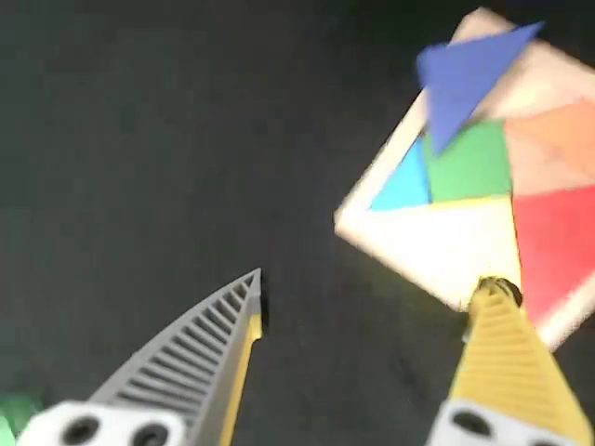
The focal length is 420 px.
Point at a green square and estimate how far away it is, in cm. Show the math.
Pixel: (471, 167)
Endpoints: (462, 131), (471, 197)
Size in pixels = √((471 - 462)² + (197 - 131)²) = 67 px
True size ≈ 3.1 cm
Distance = focal length · true size / size in pixels = 420 · 3.1 / 67 = 19.4 cm
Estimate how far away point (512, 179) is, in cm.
19.5
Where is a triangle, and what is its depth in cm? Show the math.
Pixel: (459, 73)
Endpoints: (435, 45), (490, 89)
Size in pixels = √((490 - 435)² + (89 - 45)²) = 70 px
True size ≈ 3.1 cm
Distance = focal length · true size / size in pixels = 420 · 3.1 / 70 = 18.6 cm
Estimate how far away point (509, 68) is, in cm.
18.5
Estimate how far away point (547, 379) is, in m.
0.087
